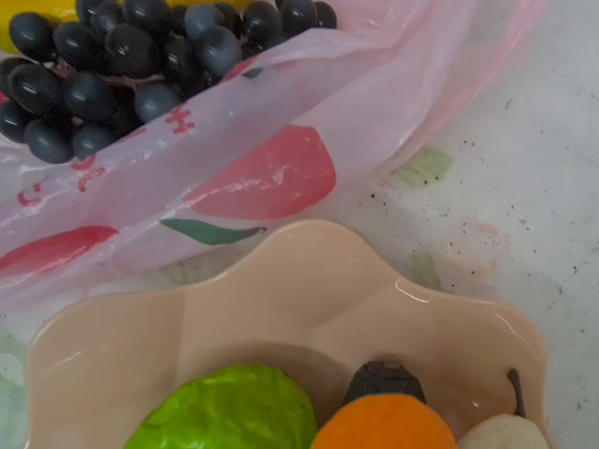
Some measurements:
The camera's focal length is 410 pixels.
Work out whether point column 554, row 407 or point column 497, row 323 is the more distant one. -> Point column 554, row 407.
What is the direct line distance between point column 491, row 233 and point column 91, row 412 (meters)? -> About 0.214 m.
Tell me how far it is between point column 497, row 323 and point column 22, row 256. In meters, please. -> About 0.188 m.
